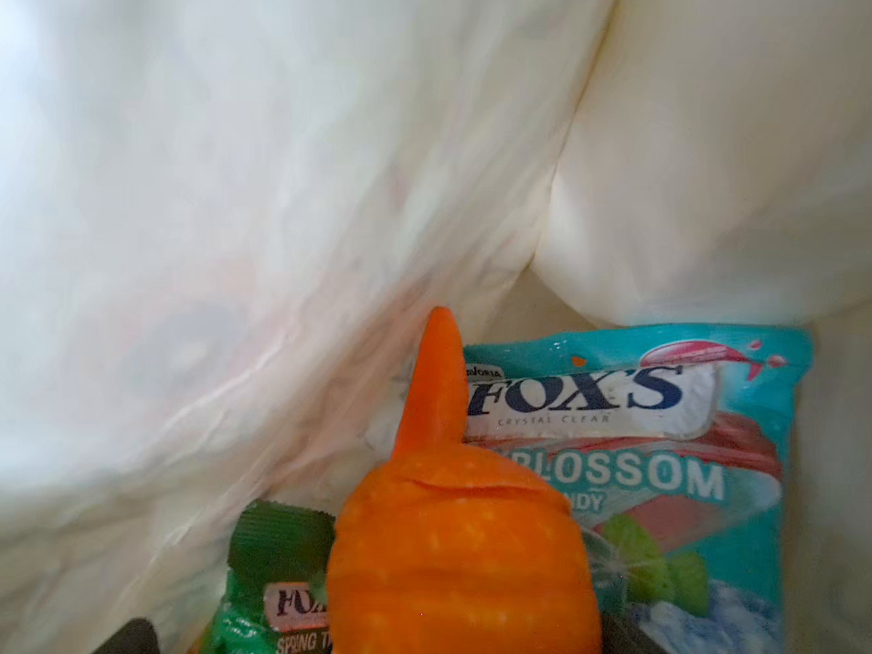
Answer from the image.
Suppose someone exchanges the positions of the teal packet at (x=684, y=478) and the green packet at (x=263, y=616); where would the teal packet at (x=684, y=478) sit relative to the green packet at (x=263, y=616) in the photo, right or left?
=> Left
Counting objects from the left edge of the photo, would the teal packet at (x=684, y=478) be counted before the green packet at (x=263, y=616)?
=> No
